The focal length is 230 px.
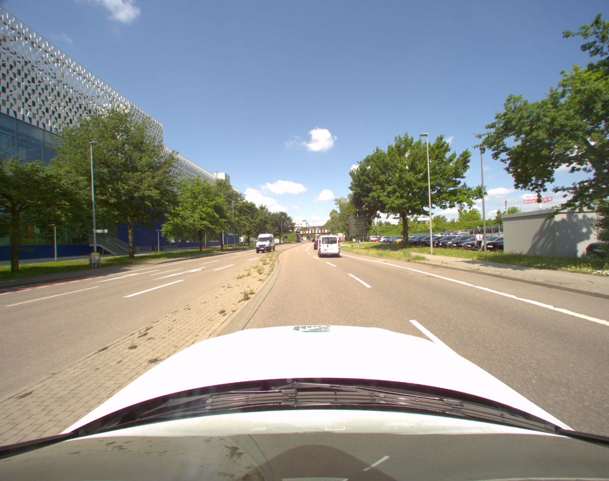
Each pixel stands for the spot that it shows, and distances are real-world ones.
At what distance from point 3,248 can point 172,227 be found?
663 inches

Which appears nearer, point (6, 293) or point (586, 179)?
point (586, 179)

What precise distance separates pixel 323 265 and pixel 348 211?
44.1 meters

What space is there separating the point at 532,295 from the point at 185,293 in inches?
388

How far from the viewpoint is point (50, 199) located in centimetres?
1787

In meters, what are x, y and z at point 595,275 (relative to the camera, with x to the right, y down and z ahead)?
(9.74, 1.21, 7.73)

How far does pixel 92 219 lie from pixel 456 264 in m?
28.0

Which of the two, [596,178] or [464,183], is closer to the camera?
[596,178]

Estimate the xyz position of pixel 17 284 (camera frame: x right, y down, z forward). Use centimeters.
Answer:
(-1571, 243, 1227)

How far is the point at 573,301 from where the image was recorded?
5360 mm

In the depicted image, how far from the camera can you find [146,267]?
19039 mm

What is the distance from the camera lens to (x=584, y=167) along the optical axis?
8.04 metres

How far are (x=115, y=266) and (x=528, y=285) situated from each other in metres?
26.9

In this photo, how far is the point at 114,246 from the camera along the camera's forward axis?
3748 centimetres

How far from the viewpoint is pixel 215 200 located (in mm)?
40711

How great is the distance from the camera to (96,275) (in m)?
15.4

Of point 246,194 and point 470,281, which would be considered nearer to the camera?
point 470,281

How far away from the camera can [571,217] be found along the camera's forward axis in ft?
41.0

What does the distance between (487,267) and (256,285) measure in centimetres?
1054

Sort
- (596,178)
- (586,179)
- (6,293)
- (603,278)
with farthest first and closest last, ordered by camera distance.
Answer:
(6,293), (586,179), (596,178), (603,278)

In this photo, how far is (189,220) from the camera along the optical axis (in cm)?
3811

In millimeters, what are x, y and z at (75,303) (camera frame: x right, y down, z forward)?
(-7155, 1931, 6982)

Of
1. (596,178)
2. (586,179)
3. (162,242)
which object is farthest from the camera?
(162,242)
